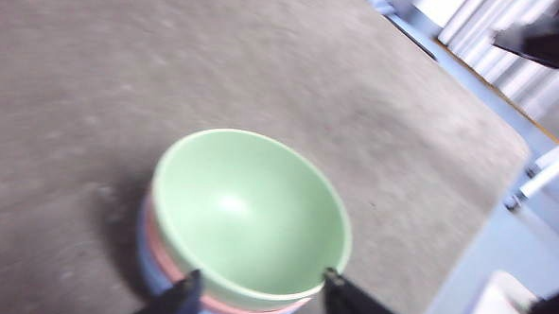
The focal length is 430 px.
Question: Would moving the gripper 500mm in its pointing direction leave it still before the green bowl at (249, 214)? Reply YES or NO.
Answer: NO

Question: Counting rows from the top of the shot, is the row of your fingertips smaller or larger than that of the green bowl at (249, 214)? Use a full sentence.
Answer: The row number is larger for the fingertips.

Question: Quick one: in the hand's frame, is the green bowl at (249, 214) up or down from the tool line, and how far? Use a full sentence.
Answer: The up/down move of the end effector in its own frame that lines it up with the green bowl at (249, 214) is 8.6cm down.

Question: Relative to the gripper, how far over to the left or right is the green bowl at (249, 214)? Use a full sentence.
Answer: Compared with the fingertips, the green bowl at (249, 214) sits off to the side by 1.4cm to the left.

